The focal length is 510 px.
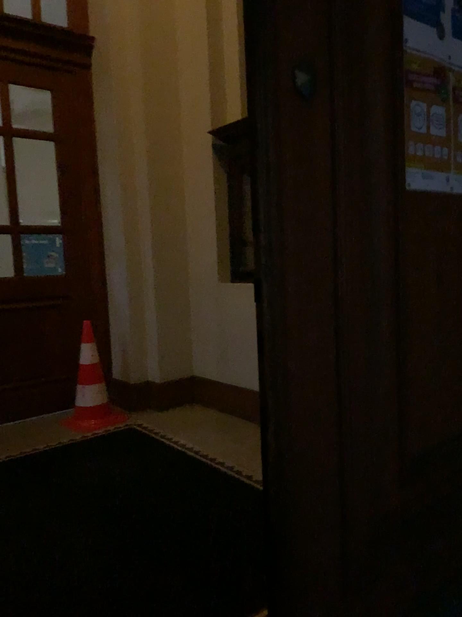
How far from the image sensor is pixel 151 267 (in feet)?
12.8

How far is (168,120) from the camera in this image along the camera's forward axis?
152 inches

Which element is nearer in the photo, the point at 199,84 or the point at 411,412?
the point at 411,412

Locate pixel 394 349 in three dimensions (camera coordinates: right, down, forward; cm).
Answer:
(36, 10, 110)

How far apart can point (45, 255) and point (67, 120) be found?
3.47ft

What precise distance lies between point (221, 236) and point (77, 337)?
1375 mm

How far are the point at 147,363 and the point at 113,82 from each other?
7.03 feet

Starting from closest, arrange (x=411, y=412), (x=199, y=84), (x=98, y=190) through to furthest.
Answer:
(x=411, y=412), (x=199, y=84), (x=98, y=190)

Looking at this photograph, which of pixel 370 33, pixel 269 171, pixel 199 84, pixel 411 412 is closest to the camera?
pixel 269 171

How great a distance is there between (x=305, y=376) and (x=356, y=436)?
207 mm

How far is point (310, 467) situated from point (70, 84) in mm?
3812

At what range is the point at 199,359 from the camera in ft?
13.5

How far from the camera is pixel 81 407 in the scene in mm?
3721

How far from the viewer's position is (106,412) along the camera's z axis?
375 centimetres

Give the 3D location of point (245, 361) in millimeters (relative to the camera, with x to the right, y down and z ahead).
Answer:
(109, 421, 3594)

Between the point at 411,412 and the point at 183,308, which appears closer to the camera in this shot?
the point at 411,412

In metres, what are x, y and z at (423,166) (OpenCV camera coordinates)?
(0.44, -0.31, 1.16)

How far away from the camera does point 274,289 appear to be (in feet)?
2.82

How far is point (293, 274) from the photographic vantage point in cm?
90

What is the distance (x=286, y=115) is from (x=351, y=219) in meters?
0.25

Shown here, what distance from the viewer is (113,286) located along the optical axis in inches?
158

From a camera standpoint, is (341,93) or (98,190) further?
(98,190)

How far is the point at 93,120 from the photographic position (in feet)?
13.1
